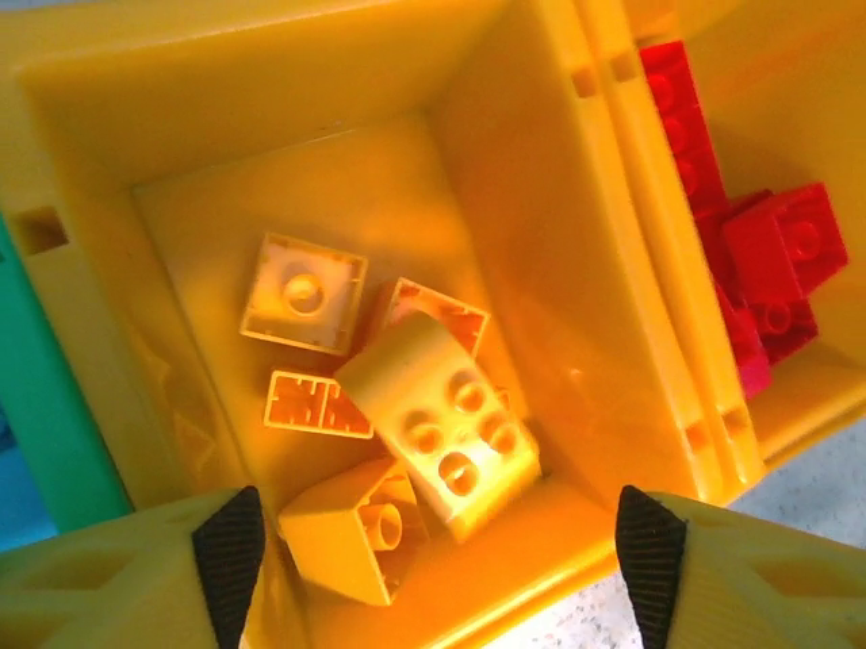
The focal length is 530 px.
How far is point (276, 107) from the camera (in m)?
0.135
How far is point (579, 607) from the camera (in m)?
0.208
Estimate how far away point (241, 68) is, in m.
0.109
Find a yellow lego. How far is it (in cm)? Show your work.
Position in the image: (416, 384)
Endpoints: (379, 338), (505, 503)
Span in the image = sqrt((505 - 379)^2 + (503 - 338)^2) = 208 px
Physical span: about 6.4 cm
Depth = focal length * physical span / span in the image = 530 * 6.4 / 208 = 16.3 cm
